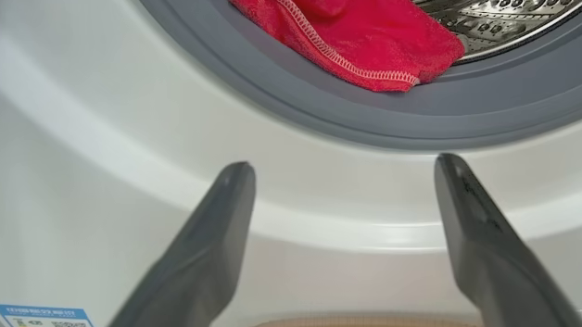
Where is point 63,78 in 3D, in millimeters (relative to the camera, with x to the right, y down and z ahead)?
(-107, -41, 227)

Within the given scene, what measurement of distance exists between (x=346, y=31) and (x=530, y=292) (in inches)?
8.93

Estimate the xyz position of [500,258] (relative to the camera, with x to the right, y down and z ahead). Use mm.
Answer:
(34, 16, 73)

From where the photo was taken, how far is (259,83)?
23.4 centimetres

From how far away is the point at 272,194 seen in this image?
0.951 ft

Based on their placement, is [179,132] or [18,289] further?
[18,289]

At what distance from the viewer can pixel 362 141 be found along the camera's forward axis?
10.30 inches

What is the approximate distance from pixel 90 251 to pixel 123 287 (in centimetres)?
4.6

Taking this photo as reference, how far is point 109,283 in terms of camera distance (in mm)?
338

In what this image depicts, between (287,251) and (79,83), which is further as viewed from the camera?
(287,251)

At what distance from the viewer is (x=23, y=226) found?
0.952 ft

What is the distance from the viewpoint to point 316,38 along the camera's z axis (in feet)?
0.843

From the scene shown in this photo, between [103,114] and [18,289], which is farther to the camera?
[18,289]

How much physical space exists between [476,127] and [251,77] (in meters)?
0.129

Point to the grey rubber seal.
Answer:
(322,110)

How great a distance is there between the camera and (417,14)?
11.16 inches

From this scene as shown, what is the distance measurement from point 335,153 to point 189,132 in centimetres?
8.1

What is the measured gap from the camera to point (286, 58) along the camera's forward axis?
0.244 m
